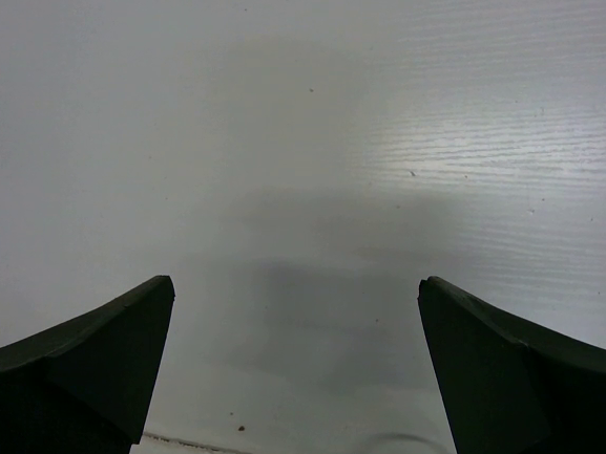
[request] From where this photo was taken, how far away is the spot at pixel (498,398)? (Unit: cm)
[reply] 9.2 cm.
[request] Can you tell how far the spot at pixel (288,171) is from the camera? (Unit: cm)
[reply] 25.2 cm.
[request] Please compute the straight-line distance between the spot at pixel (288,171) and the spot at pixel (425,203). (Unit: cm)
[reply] 8.3 cm.
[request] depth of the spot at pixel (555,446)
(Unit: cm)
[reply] 7.3 cm.
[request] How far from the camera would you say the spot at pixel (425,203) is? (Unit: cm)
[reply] 22.9 cm.
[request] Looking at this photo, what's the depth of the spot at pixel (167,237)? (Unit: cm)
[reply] 27.9 cm.
